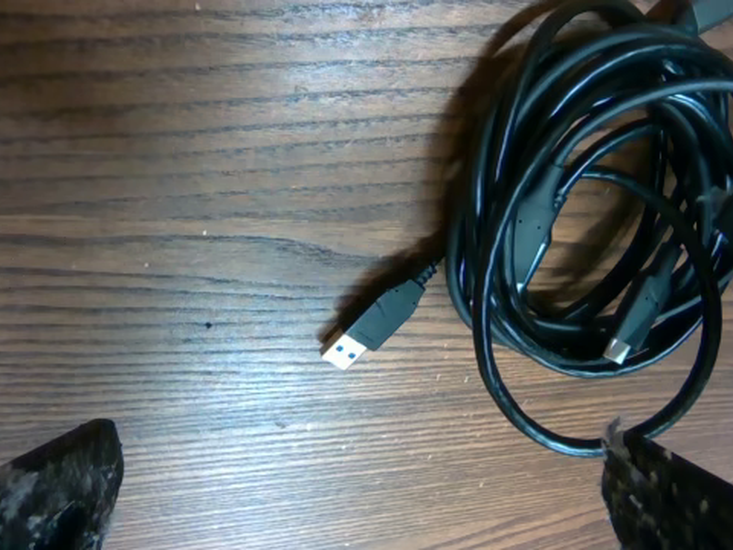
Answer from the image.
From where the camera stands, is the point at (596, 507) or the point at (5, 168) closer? The point at (5, 168)
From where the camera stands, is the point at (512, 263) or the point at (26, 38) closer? The point at (26, 38)
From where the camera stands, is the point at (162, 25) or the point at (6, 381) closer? The point at (162, 25)
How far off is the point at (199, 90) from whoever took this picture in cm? 12.8 centimetres
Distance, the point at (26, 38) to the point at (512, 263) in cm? 13.6 centimetres
